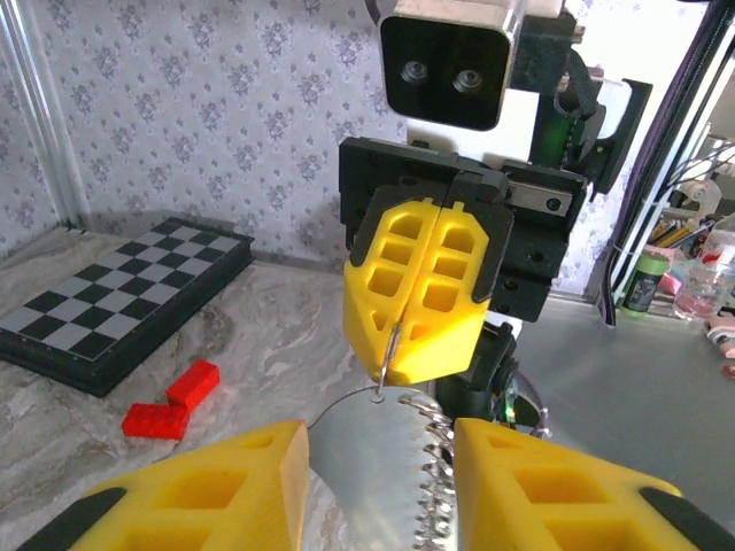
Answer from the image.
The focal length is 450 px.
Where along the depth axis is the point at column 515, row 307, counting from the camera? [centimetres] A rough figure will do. The camera is 21 cm from the point at column 515, row 307.
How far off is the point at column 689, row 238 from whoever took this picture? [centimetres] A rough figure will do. Somewhere near 73 cm.
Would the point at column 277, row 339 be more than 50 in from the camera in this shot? no
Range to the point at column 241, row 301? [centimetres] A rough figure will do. About 71 cm from the camera.
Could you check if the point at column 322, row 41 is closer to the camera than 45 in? yes
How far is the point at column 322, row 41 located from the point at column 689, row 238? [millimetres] Around 667 mm, point to point.
